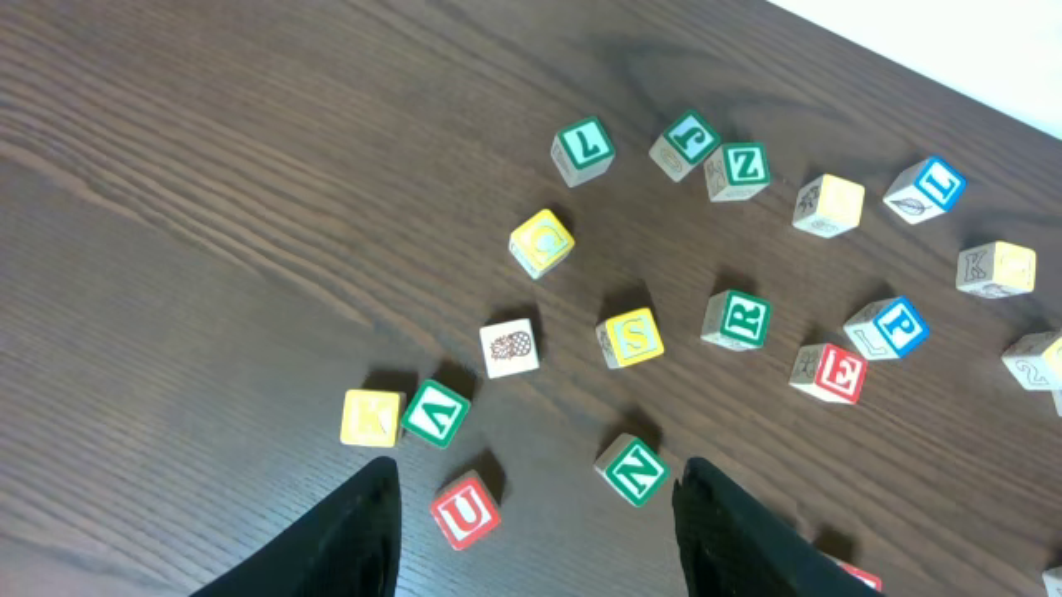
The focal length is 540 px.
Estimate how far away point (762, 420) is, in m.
0.357
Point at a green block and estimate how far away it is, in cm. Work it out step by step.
Position in the image: (437, 412)
Opposite edges: (422, 438), (449, 389)
Size in pixels = √((449 - 422)² + (438 - 389)²) = 56 px
True size ≈ 3.2 cm
Depth = focal length × true size / size in pixels = 540 × 3.2 / 56 = 30.9 cm
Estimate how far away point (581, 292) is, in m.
0.360
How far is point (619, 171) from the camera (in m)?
0.377
